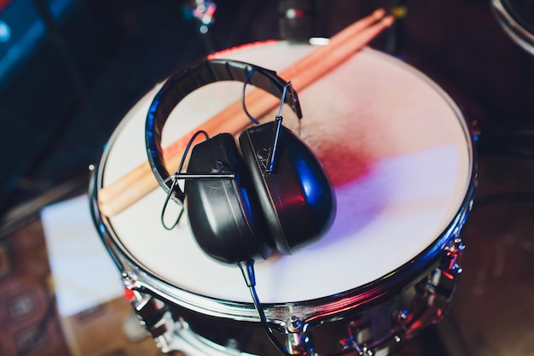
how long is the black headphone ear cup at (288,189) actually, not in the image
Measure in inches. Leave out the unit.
4.2
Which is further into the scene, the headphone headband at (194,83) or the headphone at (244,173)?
headphone headband
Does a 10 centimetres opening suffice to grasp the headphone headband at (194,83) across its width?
no
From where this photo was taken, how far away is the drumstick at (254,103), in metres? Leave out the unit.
0.734
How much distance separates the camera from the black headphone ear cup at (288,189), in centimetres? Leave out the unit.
56.9
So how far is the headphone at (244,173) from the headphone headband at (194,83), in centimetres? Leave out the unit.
13.5
